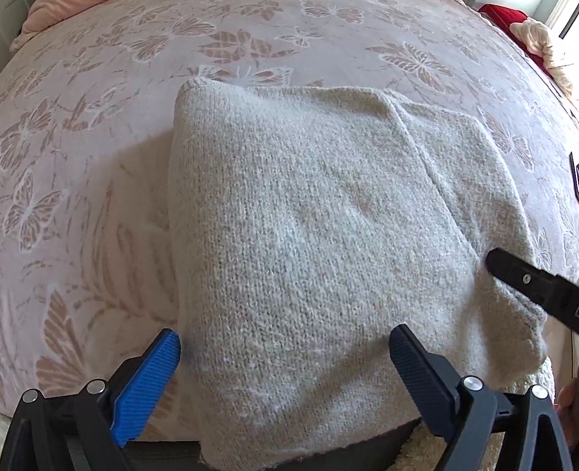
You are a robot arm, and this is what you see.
Tell me if pixel (247, 35) is farther away than pixel (357, 232). Write 1 for yes and 0 for no. 1
Where along the depth axis is the bedspread at (76, 149), counting from the camera, in inches? I'd estimate 8.5 inches.
please estimate depth for the sweater at (318, 246)
Report lengths in inches. Somewhere near 4.8 inches.
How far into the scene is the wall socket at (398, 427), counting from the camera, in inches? The camera can't see the wall socket from here.
